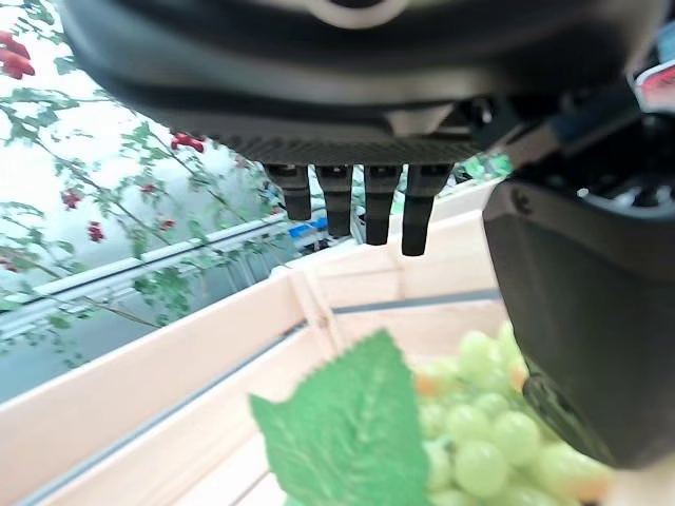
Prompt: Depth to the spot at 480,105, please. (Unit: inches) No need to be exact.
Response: It's about 2 in away.

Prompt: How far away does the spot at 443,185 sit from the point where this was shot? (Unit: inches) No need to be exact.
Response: Close to 4 in.

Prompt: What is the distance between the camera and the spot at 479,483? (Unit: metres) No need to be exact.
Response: The camera is 0.13 m from the spot at 479,483.

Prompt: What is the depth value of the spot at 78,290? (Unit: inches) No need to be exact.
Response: Roughly 23 in.

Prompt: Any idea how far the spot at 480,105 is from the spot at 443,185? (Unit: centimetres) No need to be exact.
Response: Close to 6 cm.

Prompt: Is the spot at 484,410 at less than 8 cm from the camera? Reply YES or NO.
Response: NO

